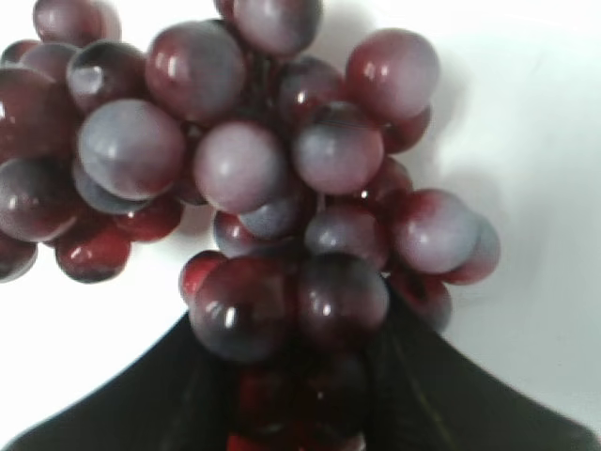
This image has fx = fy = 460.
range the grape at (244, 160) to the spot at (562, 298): 9.5 centimetres
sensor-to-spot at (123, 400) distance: 6.6 centimetres
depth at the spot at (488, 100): 11.3 centimetres
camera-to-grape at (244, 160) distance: 8.3 centimetres
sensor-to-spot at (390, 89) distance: 8.7 centimetres
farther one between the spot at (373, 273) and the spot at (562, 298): the spot at (562, 298)
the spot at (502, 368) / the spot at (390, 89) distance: 9.3 centimetres
